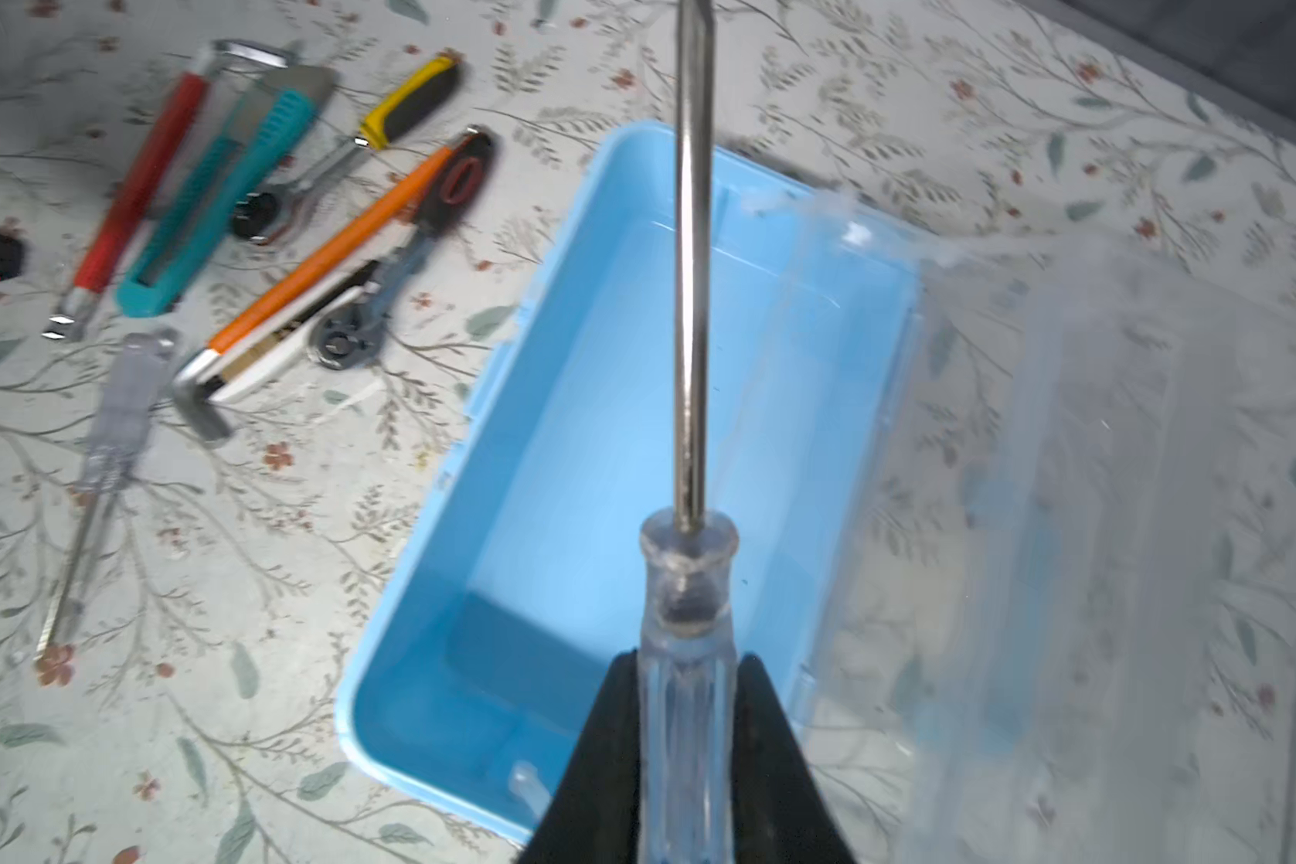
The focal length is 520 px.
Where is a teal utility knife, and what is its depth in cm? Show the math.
Location: (280, 105)
Edge pixels: (123, 312), (311, 65)
Size in the image = √((311 - 123)² + (312 - 65)²) = 310 px
Actual size ≈ 15.9 cm
Distance from the camera = focal length × actual size / size in the image = 520 × 15.9 / 310 = 26.7 cm
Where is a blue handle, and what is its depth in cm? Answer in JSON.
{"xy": [152, 298], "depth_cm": 26.9}
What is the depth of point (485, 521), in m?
0.252
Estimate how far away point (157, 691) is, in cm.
24.2
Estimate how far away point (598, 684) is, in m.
0.253
